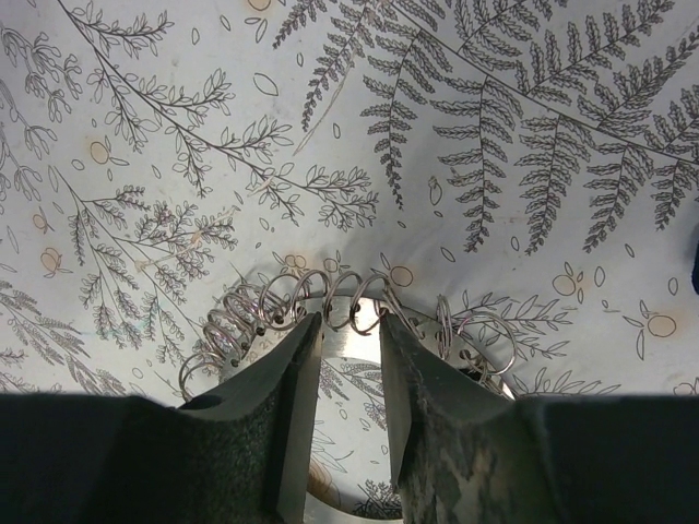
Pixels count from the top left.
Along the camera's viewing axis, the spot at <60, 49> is 16 centimetres out.
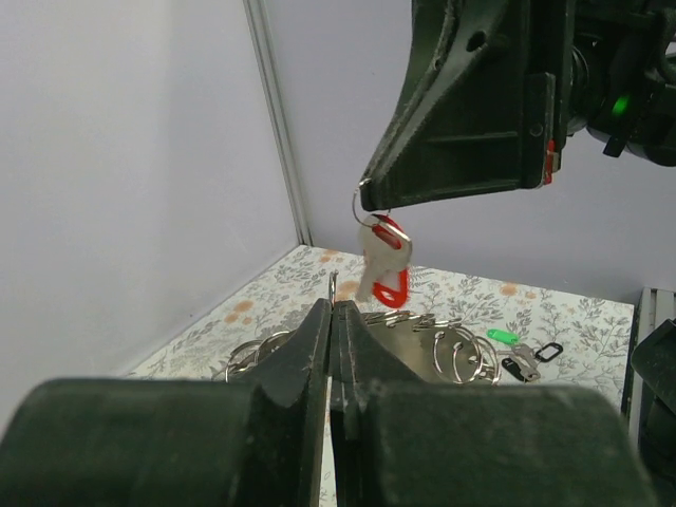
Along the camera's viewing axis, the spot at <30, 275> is 59 centimetres out.
